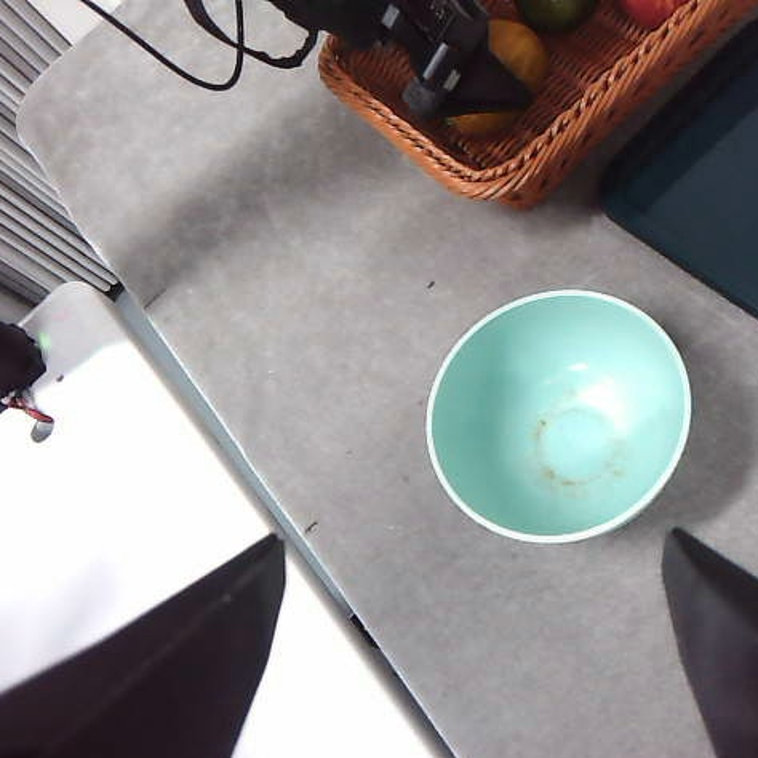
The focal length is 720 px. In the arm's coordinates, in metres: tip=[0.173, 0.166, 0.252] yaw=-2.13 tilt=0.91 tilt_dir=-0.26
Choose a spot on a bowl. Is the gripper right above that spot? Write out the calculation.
Bowl: pixel (560, 416)
Going straight down, the gripper lands at: (654, 681)
Offset right in the image ≈ -0.033 m
Offset up in the image ≈ 0.128 m
Image right, in the arm's axes = (cos(yaw), sin(yaw)) = (cos(-2.13), sin(-2.13)) = (-0.531, -0.848)
Image up, in the arm's axes = (-sin(yaw), cos(yaw)) = (0.848, -0.531)
Move = offset right * image right + offset up * image up = -0.033 * (-0.531, -0.848) + 0.128 * (0.848, -0.531) = (0.126, -0.040) m
Target = tip + move = (0.173, 0.166) + (0.126, -0.040) = (0.299, 0.126) m
Distance to move = sqrt(0.126^2 + (-0.040)^2) = 0.132 m
Lined up (within 0.02 m)? 0.132 >= 0.02, so no
